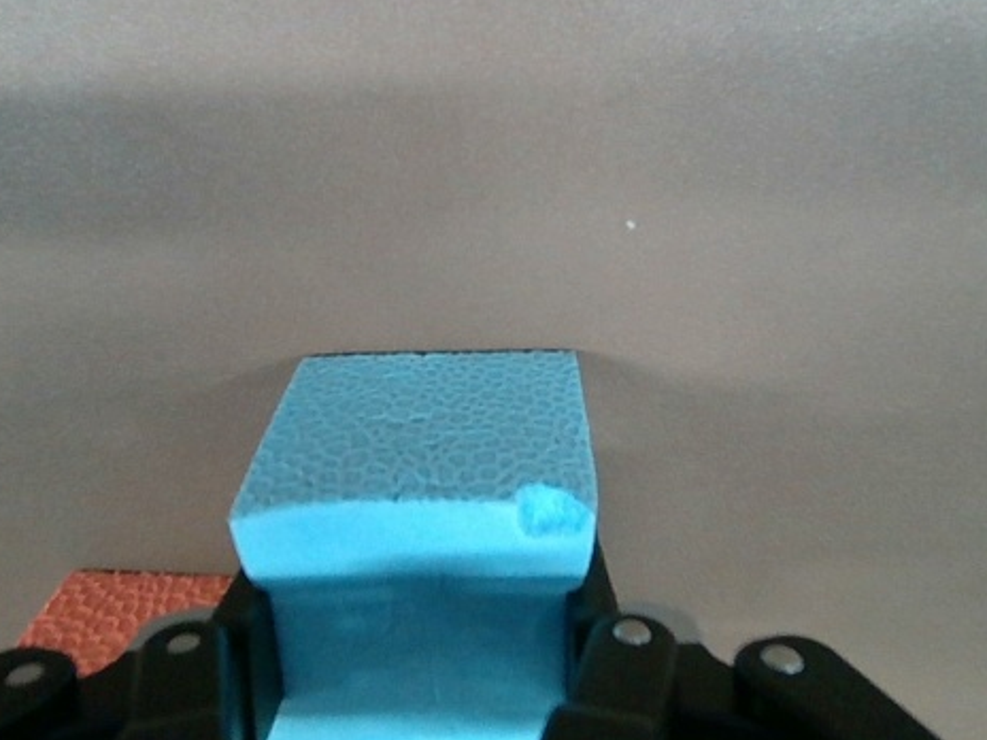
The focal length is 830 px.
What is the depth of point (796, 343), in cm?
17.8
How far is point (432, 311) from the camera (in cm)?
17.7
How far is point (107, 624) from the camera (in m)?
0.182
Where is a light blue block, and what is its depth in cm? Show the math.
Pixel: (415, 517)
Edges: (239, 557), (590, 557)
Apparent size = 590 - 239 = 351 px
Actual size ≈ 5.2 cm
Depth = focal length × actual size / apparent size = 830 × 5.2 / 351 = 12.3 cm
